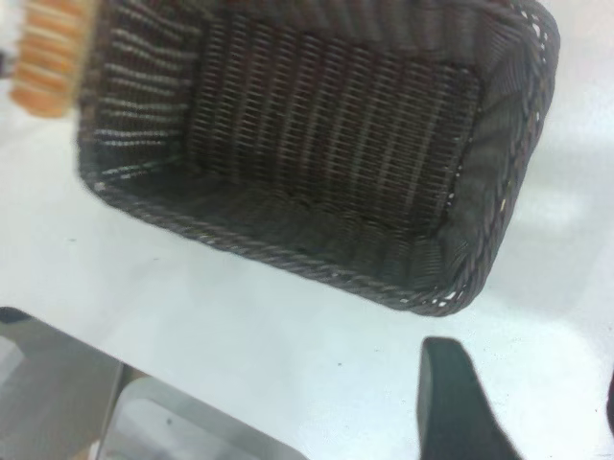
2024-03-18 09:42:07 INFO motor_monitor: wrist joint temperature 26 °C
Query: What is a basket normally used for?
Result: Holding or carrying things.
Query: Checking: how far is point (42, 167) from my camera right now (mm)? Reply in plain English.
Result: 561 mm or so.
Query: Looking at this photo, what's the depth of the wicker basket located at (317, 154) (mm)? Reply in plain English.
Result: I'd estimate 455 mm.
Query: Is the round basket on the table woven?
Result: Yes, but it's rectangular, not round.
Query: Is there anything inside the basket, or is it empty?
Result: The basket looks empty.
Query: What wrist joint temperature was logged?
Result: The logged wrist joint temperature was 26 °C.
